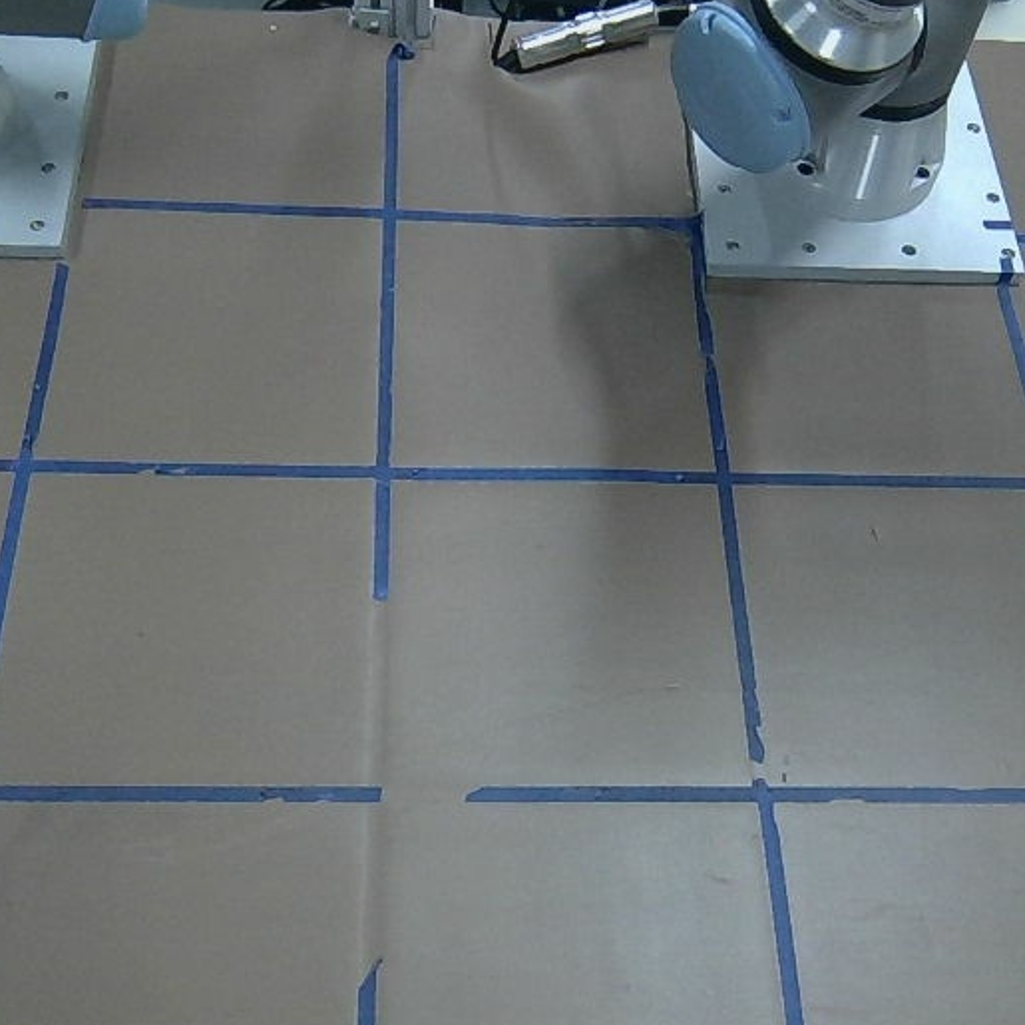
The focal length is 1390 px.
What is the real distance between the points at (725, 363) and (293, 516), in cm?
34.3
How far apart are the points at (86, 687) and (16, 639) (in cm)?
6.0
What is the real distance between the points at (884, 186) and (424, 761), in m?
0.581
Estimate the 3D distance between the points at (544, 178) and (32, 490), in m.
0.473
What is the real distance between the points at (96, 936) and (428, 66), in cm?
76.1
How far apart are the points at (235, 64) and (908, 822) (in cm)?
81.0
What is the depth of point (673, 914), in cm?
82.6
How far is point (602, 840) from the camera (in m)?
0.842
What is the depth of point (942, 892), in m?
0.838
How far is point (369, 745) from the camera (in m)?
0.867
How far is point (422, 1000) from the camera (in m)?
0.794
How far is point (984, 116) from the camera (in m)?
1.167
